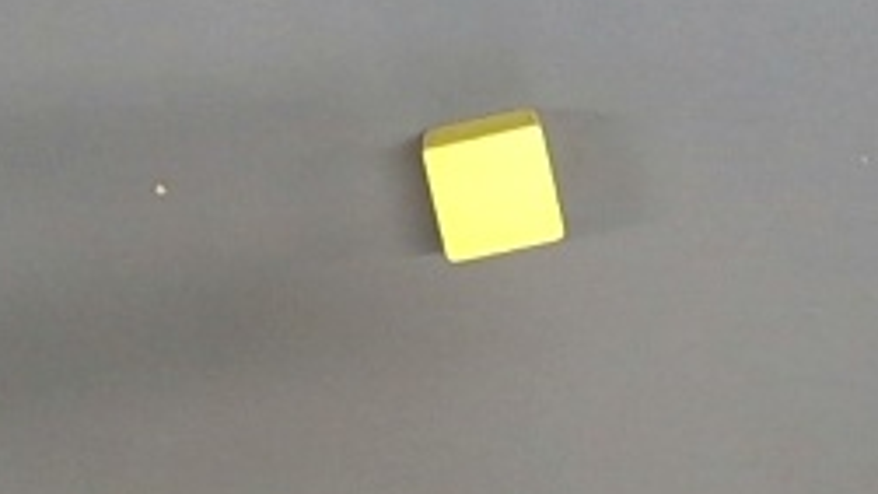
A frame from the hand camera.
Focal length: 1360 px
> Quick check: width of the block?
Around 2.1 inches.
